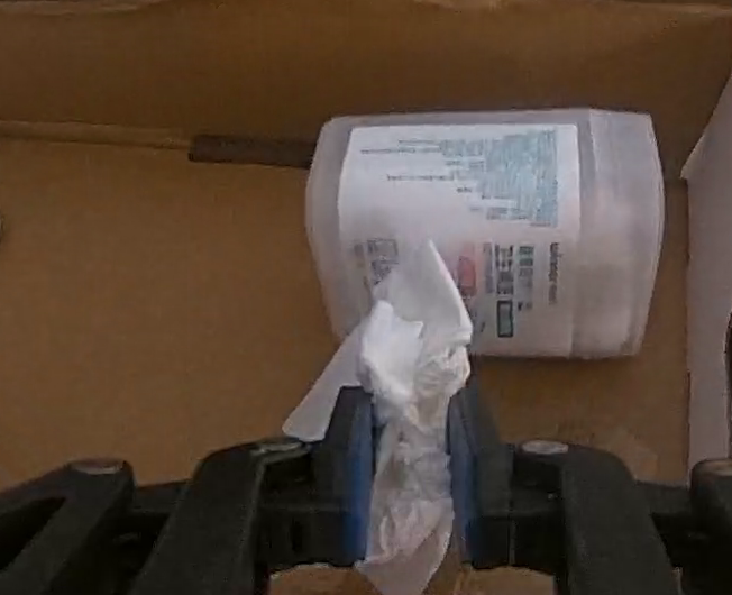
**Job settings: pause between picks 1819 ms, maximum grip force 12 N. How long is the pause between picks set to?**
The pause between picks is set to 1819 ms.

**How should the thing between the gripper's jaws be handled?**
Gently, so it doesn't tear.

**Work out how far the crumpled white tissue at column 415, row 375 is from the camera's viewpoint. Measure in centimetres.**
Approximately 12.6 cm.

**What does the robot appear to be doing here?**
The gripper is holding a crumpled white tissue or wipe over a cardboard box.

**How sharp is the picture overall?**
Rather soft and slightly blurry.

